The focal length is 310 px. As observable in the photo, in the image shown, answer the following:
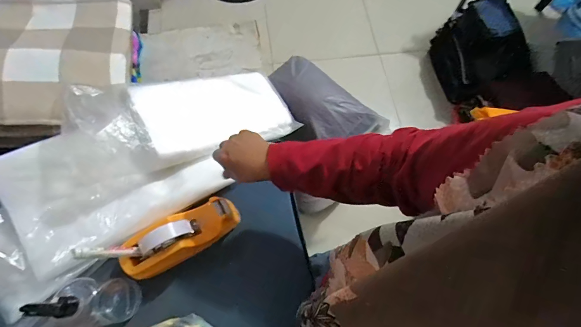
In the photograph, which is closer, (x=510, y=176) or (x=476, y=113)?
(x=510, y=176)

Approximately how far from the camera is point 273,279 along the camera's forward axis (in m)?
0.575

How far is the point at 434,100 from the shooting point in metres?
1.594

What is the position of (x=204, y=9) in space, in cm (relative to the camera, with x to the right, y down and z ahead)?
(-54.7, -97.5, 197.4)

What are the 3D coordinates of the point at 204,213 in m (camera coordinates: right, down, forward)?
(-0.156, 0.090, 0.564)

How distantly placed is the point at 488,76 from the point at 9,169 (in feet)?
6.150

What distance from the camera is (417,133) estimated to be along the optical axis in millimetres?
394

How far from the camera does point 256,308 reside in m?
0.559

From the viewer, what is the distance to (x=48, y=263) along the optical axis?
0.531 metres

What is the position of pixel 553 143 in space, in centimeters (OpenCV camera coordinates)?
(15.9, -1.2, 18.8)

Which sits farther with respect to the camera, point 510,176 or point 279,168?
point 279,168

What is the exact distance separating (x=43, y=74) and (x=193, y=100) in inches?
10.51

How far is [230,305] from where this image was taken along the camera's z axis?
1.828 ft

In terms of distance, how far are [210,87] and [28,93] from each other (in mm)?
316

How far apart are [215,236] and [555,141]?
49.6 centimetres

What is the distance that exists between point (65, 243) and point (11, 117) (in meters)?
0.234

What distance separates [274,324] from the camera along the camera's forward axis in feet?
1.792

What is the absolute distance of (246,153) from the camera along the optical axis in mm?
458

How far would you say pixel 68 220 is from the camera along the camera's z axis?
558 millimetres

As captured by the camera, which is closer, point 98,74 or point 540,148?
point 540,148

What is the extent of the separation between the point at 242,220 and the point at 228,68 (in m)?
0.416

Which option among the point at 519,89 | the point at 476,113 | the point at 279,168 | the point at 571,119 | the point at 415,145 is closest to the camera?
the point at 571,119

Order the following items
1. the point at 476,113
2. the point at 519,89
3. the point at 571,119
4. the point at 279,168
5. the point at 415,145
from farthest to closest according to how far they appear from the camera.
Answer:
the point at 519,89 → the point at 476,113 → the point at 279,168 → the point at 415,145 → the point at 571,119
